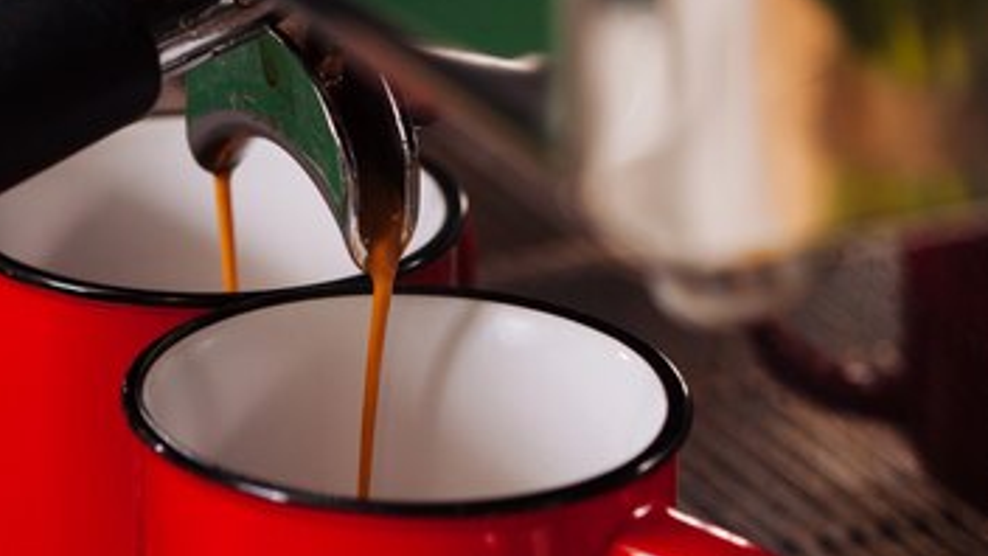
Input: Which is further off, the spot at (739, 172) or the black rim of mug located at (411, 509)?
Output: black rim of mug located at (411, 509)
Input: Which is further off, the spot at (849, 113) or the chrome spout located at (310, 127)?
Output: chrome spout located at (310, 127)
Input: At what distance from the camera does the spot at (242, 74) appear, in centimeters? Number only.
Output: 72.0
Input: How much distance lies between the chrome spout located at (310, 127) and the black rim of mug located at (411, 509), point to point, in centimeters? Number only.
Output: 7.4
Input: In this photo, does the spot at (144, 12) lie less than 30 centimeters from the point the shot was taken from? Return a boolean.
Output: false
